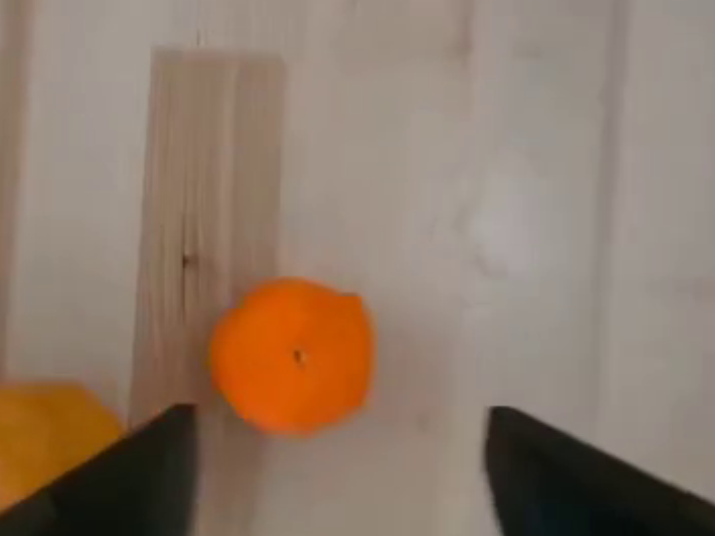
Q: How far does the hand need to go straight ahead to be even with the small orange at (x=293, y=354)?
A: 0.045 metres.
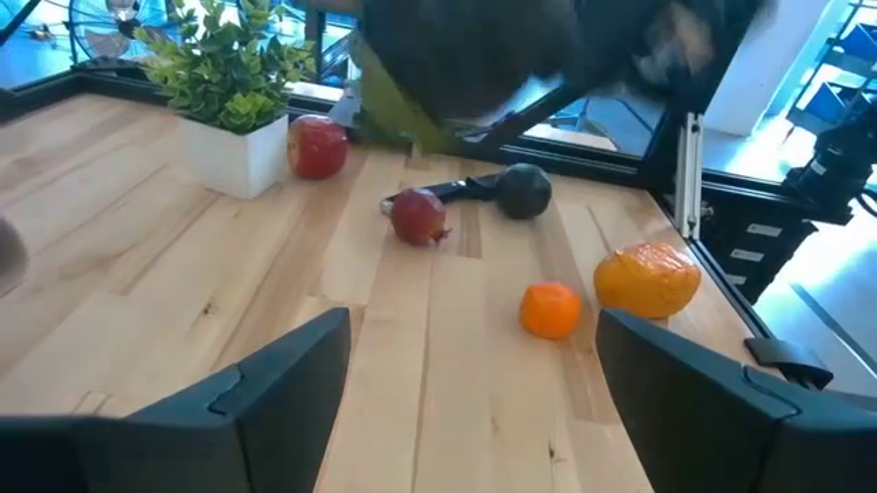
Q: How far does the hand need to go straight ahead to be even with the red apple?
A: 0.345 metres.
